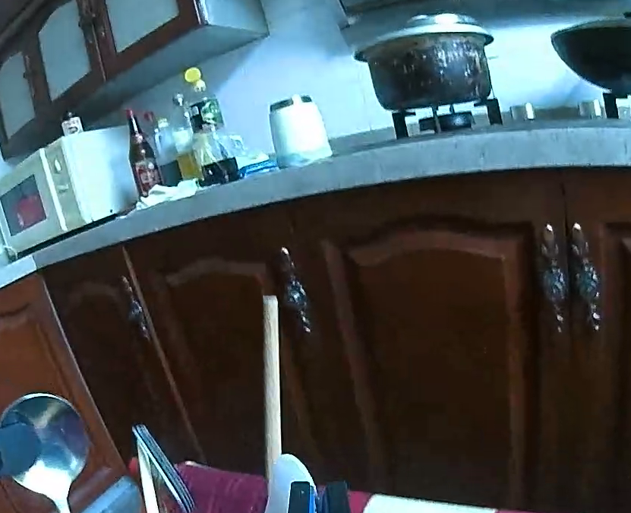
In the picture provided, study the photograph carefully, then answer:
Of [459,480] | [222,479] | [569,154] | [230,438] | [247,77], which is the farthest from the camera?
[247,77]

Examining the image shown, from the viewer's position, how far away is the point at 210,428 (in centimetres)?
97.9

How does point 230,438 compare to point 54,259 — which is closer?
point 230,438

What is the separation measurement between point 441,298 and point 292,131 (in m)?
0.42

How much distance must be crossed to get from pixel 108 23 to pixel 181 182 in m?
0.57

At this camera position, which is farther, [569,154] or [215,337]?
[215,337]

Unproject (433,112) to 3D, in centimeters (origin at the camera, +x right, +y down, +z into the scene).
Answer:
(20.1, -26.0, 78.3)

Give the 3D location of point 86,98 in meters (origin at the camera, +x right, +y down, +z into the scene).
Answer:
(-0.665, -0.514, 1.242)

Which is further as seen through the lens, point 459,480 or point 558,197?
point 459,480

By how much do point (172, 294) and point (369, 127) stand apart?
66.1 cm

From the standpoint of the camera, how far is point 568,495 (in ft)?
2.06

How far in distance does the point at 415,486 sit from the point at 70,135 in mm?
1285

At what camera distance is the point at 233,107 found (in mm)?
1359

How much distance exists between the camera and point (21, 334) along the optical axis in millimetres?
1035

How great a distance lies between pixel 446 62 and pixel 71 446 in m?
0.76

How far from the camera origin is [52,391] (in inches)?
42.60

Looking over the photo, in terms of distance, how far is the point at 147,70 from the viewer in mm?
1222

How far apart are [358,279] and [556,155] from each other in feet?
1.13

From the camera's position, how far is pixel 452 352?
670 millimetres

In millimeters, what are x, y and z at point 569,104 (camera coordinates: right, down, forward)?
(577, -391, 949)

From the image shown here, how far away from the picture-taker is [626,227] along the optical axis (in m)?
0.51

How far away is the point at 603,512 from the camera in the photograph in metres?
0.60

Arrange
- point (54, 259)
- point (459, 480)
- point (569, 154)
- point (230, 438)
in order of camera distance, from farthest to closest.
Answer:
1. point (54, 259)
2. point (230, 438)
3. point (459, 480)
4. point (569, 154)
